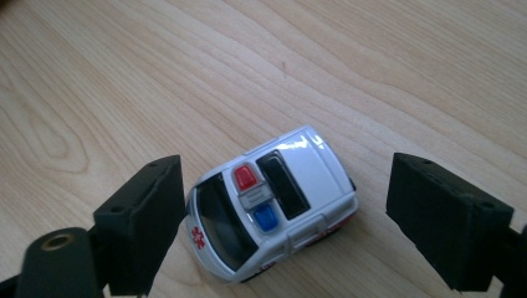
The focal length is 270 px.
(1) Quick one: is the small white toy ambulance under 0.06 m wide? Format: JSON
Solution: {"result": true}
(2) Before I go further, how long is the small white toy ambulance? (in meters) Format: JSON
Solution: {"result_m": 0.056}
